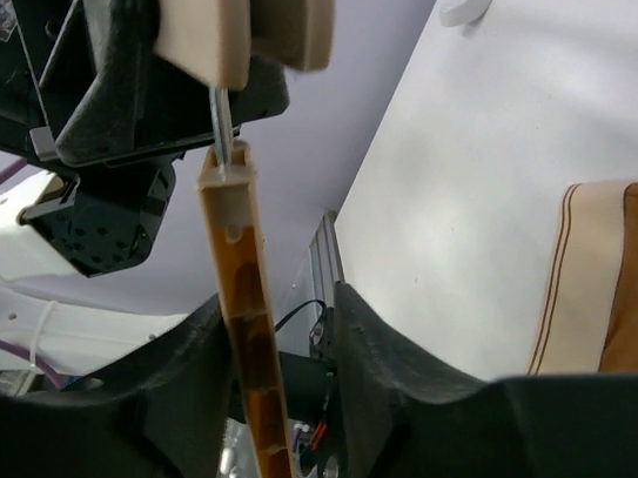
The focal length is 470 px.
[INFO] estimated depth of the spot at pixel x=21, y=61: 0.209 meters.
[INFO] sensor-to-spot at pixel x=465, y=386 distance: 0.070 meters.
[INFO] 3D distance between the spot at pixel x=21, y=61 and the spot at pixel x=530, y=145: 0.276 meters.
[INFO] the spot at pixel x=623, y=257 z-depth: 0.198 meters.
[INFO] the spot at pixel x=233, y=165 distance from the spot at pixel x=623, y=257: 0.175 meters.
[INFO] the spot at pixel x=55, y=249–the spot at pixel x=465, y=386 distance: 0.287 meters.
